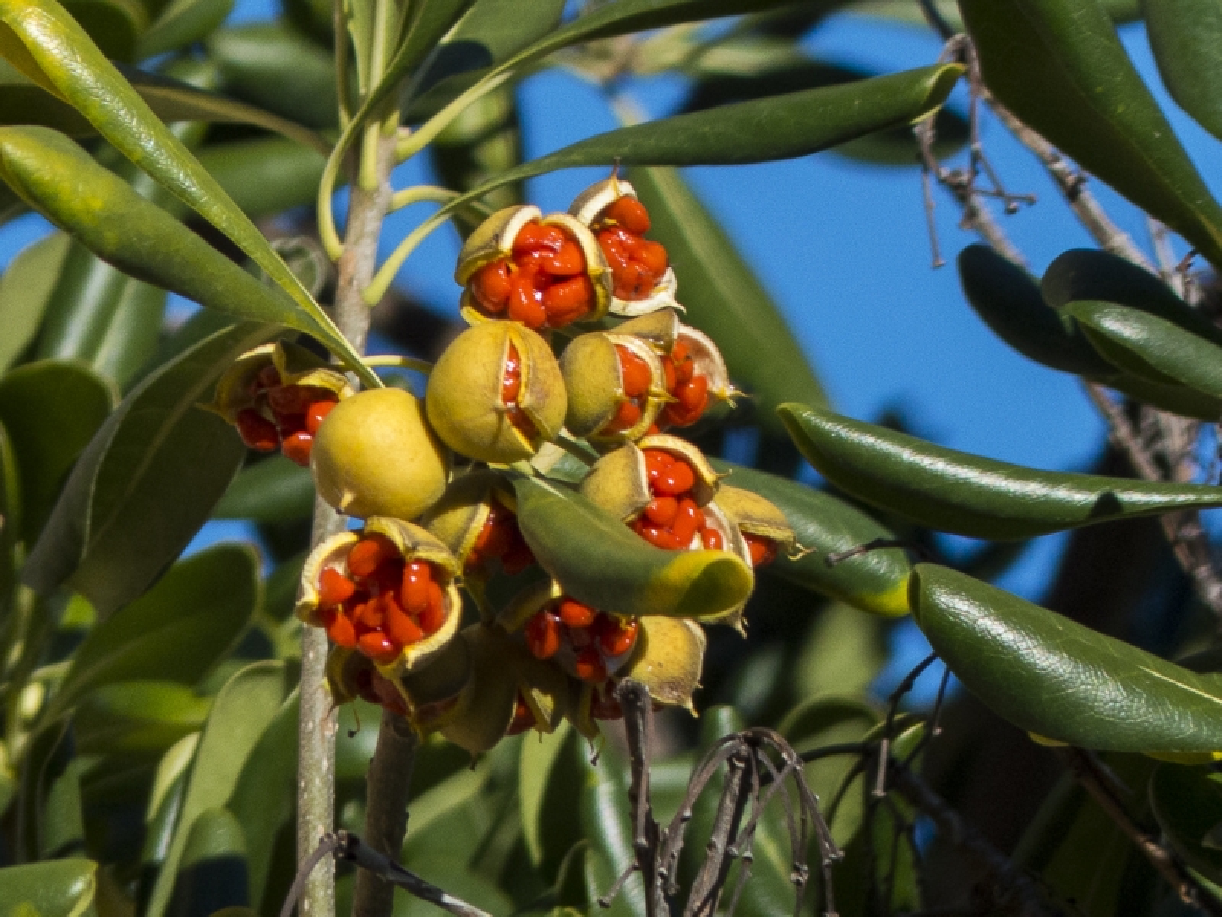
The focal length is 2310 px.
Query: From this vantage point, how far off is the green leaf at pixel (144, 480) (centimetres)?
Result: 26.3 cm.
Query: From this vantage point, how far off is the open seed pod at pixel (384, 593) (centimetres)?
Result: 21.6 cm.
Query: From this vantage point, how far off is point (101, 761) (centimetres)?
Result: 32.4 cm.
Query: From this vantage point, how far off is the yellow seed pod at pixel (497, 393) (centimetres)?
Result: 21.4 cm.
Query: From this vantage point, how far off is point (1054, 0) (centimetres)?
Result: 24.3 cm.
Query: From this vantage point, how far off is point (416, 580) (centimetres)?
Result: 21.4 cm.
